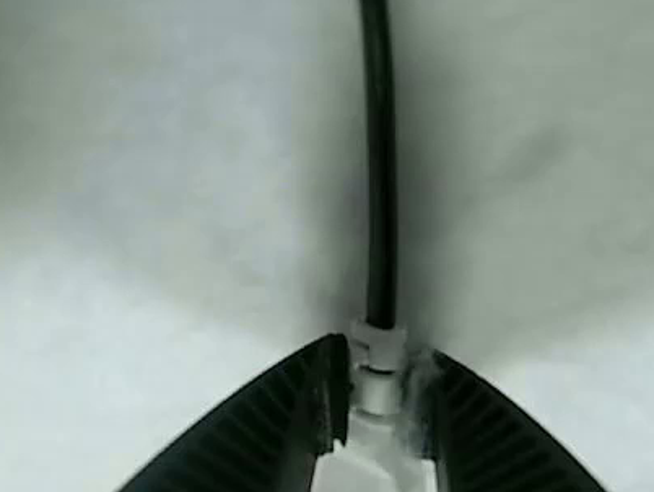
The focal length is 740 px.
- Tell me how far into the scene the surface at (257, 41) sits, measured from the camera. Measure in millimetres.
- It's 109 millimetres away.
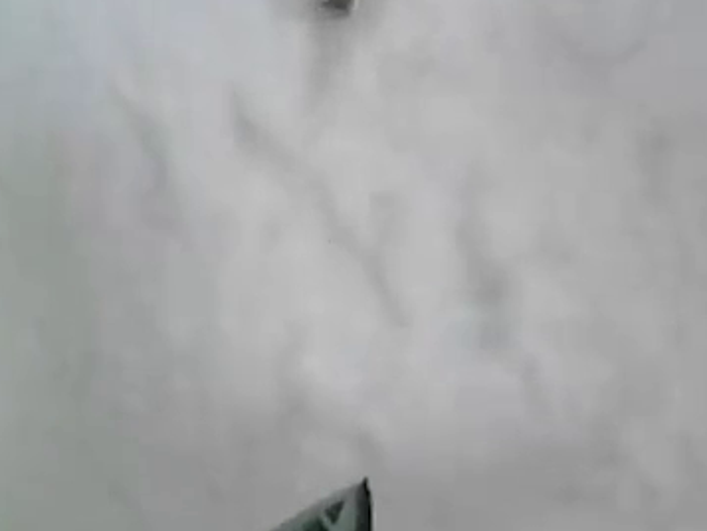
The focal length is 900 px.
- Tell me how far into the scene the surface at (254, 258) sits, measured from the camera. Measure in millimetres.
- It's 153 millimetres away.
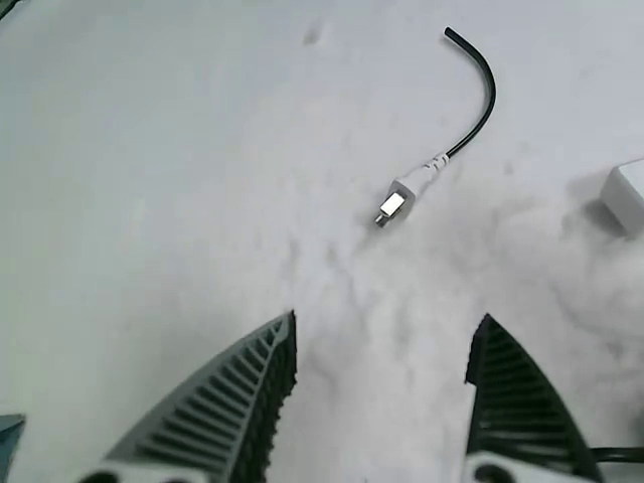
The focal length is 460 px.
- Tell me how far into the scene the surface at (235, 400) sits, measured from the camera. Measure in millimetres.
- It's 94 millimetres away.
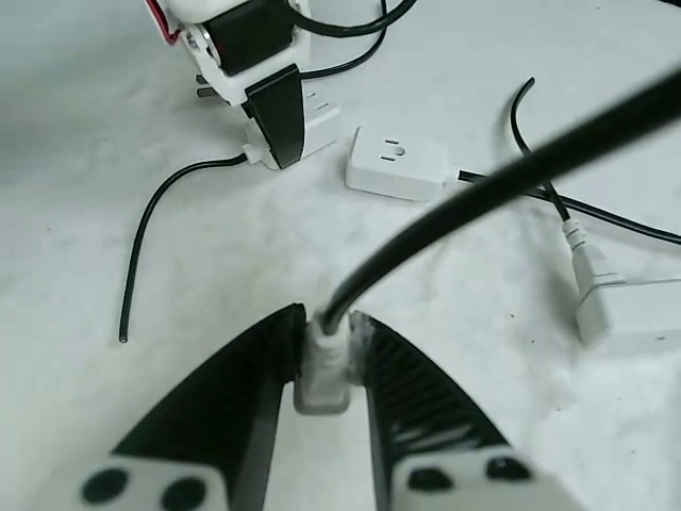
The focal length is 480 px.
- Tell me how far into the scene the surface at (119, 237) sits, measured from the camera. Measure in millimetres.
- It's 249 millimetres away.
